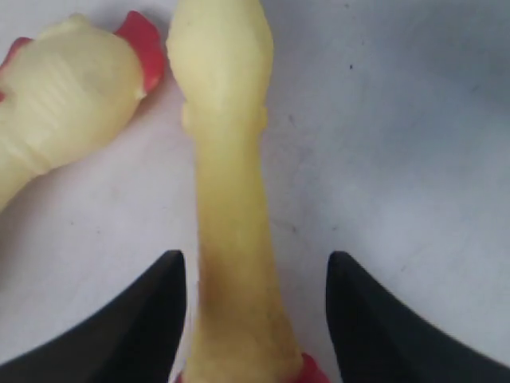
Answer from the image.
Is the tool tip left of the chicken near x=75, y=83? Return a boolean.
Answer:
false
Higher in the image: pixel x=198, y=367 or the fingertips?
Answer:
the fingertips
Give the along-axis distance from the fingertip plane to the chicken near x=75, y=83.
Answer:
roughly 3.2 cm
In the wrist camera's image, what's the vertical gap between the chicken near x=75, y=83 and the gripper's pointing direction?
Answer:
5.4 cm up
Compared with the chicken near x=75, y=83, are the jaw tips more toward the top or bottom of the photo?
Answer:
bottom
